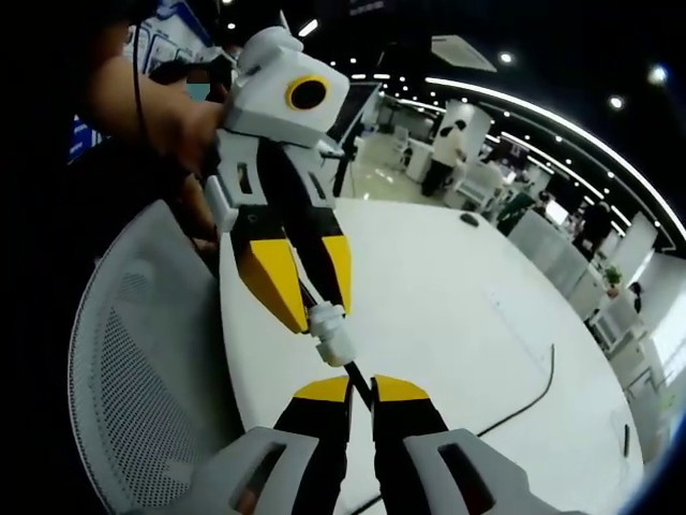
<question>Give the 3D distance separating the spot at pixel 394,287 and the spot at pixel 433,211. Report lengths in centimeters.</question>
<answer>54.4 centimeters</answer>
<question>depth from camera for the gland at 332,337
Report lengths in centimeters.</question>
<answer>10.7 centimeters</answer>
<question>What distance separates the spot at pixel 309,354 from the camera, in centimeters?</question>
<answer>29.2 centimeters</answer>
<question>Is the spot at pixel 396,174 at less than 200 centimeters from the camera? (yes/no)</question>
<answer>no</answer>
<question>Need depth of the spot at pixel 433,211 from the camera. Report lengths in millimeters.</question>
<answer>860 millimeters</answer>
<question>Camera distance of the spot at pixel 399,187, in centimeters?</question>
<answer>343.9 centimeters</answer>
